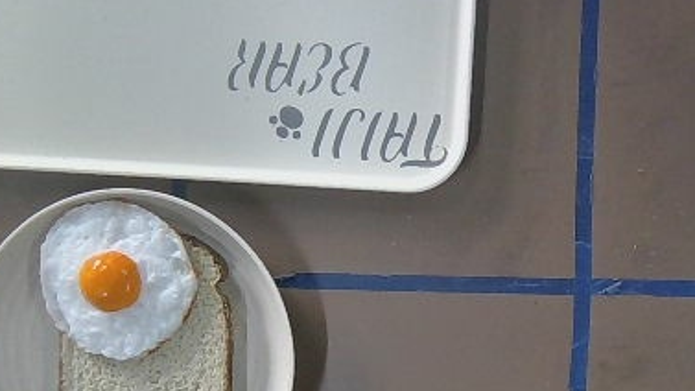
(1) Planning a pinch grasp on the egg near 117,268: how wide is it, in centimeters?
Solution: approximately 9.0 centimeters
